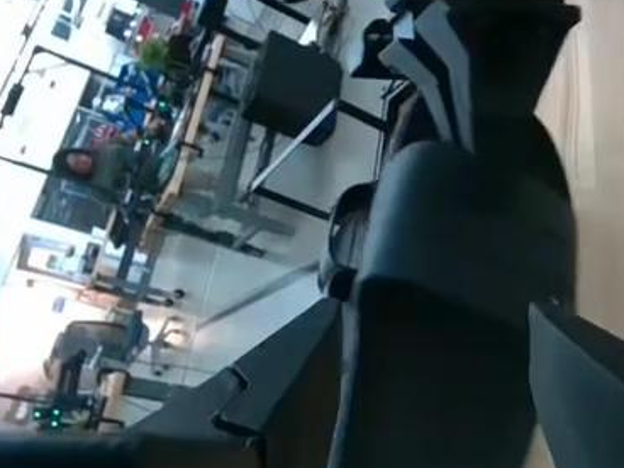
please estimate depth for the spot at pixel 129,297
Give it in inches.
around 163.7 in
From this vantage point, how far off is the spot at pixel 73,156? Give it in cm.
around 379.4 cm
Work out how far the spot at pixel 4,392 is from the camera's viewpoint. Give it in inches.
around 147.5 in
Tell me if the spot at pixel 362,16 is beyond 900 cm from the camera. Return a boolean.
false
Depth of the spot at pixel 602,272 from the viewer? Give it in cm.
around 37.1 cm
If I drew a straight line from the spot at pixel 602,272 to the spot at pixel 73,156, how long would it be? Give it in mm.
around 3869 mm
